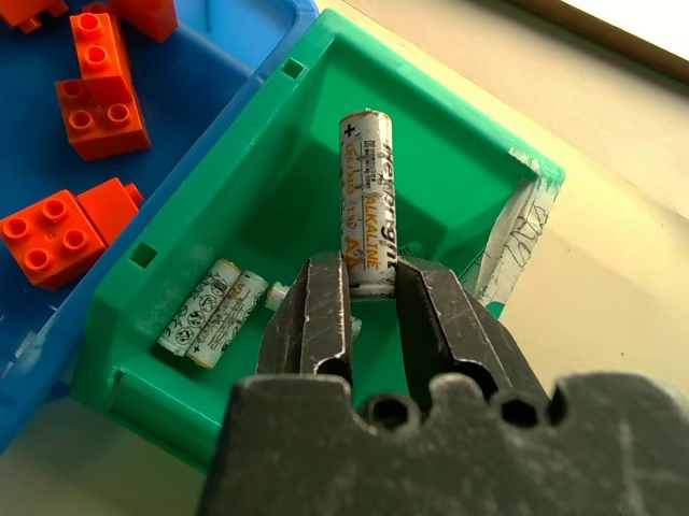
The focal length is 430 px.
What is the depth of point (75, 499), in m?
0.15
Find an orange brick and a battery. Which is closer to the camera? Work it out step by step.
Orange brick: at (101, 131), depth ≈ 18.4 cm
Battery: at (367, 169), depth ≈ 11.5 cm
Comparison: 11.5 < 18.4
Closer: battery
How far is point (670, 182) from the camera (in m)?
0.27
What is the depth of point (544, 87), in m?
0.27
